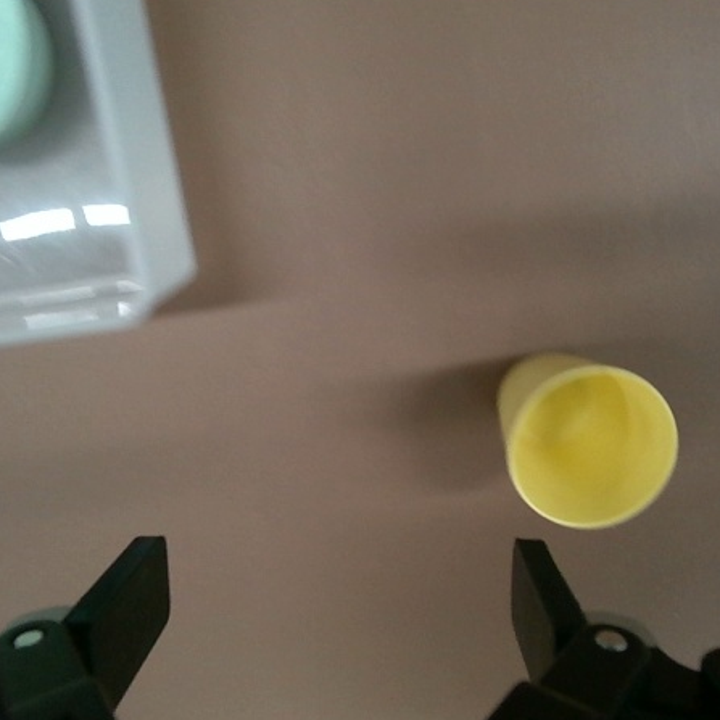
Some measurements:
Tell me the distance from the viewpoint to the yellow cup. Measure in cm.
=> 34.8
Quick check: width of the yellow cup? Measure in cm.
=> 8.0
